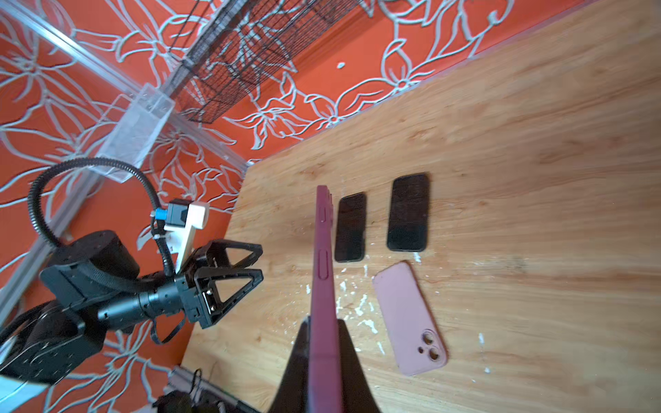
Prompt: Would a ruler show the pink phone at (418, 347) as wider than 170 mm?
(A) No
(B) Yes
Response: (A) No

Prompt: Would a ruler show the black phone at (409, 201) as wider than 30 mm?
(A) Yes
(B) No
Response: (A) Yes

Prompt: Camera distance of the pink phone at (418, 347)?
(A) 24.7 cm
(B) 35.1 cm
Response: (B) 35.1 cm

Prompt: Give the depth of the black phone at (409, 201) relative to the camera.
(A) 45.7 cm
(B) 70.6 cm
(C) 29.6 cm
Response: (A) 45.7 cm

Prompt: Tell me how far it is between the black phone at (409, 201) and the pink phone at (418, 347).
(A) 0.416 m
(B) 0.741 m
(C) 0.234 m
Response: (C) 0.234 m

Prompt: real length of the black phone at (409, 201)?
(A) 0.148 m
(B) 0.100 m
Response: (A) 0.148 m

